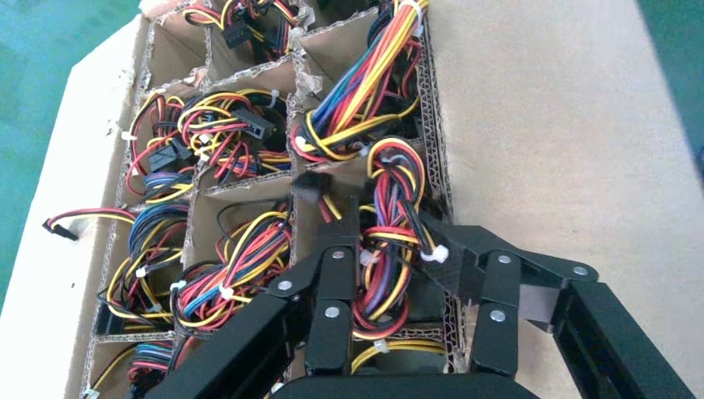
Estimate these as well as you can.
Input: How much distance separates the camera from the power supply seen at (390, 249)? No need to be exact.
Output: It's roughly 0.15 meters from the lens.
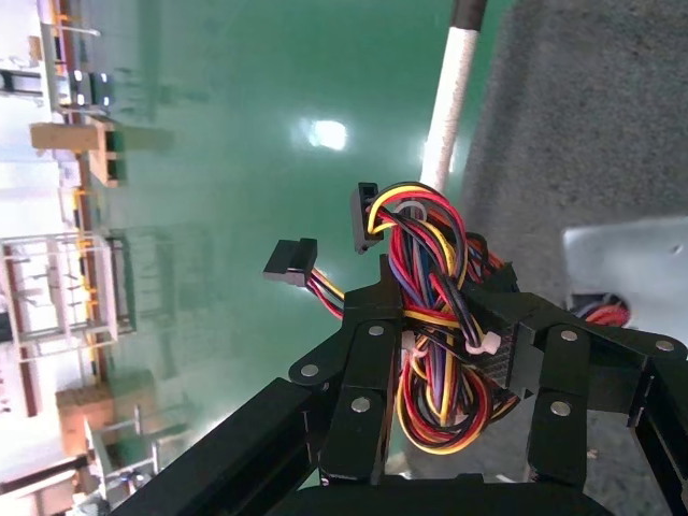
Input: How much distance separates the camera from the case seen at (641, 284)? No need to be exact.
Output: It's roughly 0.40 meters from the lens.
